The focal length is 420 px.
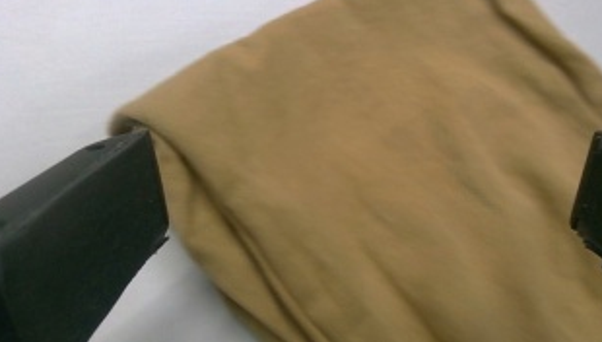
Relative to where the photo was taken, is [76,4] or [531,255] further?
[76,4]

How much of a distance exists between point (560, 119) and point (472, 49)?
0.04 metres

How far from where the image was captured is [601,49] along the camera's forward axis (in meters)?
0.20

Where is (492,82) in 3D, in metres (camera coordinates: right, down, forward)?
(0.078, -0.036, 0.165)

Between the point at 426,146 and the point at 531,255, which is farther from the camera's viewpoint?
the point at 426,146

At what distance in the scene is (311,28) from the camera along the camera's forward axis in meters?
0.17

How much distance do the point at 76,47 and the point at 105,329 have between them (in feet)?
0.35

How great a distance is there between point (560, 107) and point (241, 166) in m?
0.13

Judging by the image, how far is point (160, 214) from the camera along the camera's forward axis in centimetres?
8.8

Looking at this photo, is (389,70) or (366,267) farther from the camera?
(389,70)

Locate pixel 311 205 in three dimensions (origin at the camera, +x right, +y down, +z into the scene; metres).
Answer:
(0.004, 0.011, 0.136)

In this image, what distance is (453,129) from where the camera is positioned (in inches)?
6.07

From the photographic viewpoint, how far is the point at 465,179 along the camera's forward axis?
0.15 meters

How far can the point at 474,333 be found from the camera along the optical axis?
0.12 meters

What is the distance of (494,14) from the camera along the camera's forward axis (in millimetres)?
178

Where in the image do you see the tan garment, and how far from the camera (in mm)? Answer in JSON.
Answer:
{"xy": [412, 214], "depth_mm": 139}

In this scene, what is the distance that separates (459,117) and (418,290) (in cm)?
6.9

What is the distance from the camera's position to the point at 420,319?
124 millimetres
